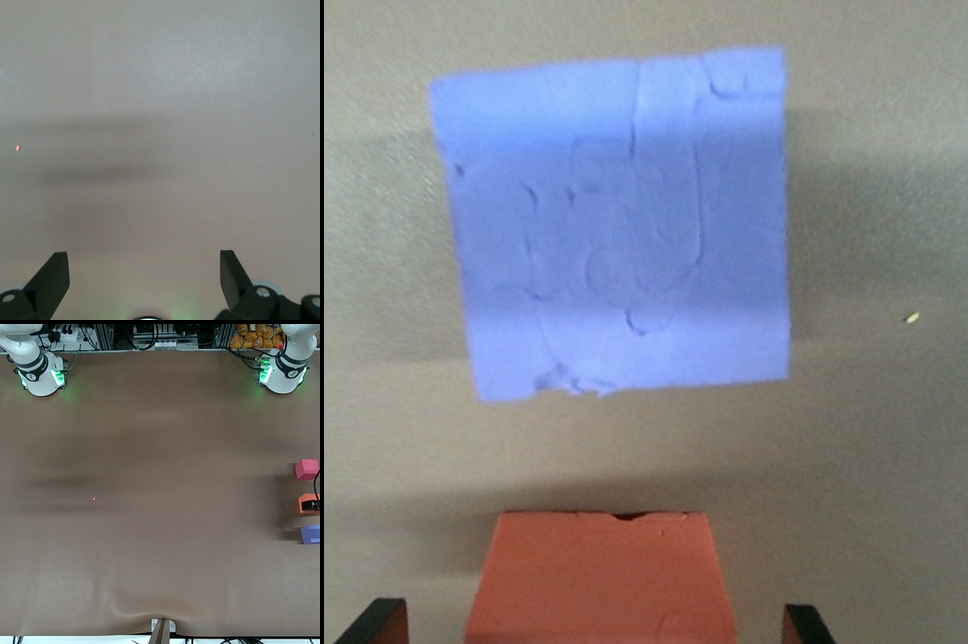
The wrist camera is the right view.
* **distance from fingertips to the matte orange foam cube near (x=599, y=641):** 2.5 centimetres
